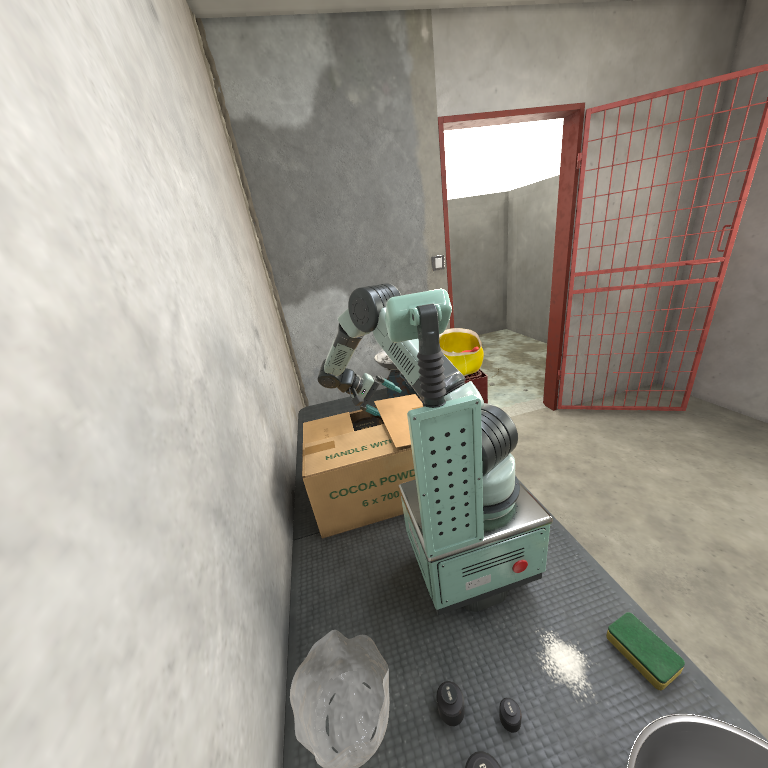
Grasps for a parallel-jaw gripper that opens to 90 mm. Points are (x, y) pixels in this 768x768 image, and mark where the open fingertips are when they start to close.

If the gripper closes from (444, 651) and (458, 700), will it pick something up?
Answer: No

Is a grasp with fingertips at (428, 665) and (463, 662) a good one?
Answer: No

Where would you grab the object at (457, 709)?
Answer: [[431, 703], [469, 702]]

